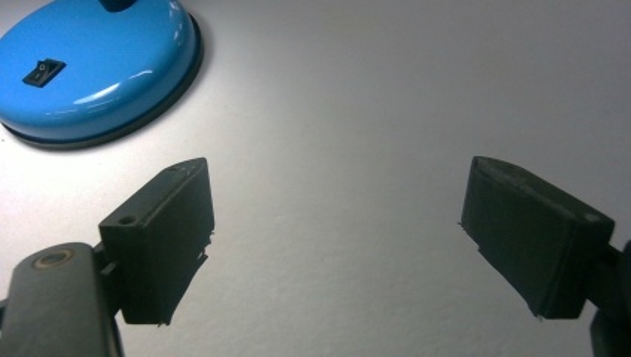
| straight-line distance the rocker switch seen at [42, 72] to the point at [34, 295] | 20.5 centimetres |
| camera-to-rocker switch seen at [42, 72] distance | 19.6 centimetres |
| the point at [250, 231] to the point at [393, 329] straight line | 7.9 centimetres |
